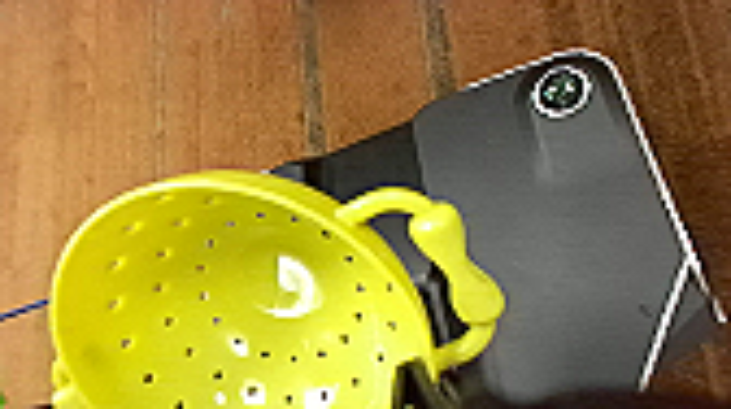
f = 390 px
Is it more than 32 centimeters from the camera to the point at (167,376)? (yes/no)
no
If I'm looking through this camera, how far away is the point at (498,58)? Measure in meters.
0.74 meters
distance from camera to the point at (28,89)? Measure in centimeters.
163 centimeters
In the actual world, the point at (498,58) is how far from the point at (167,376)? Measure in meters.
0.75 meters
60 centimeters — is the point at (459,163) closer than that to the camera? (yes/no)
yes
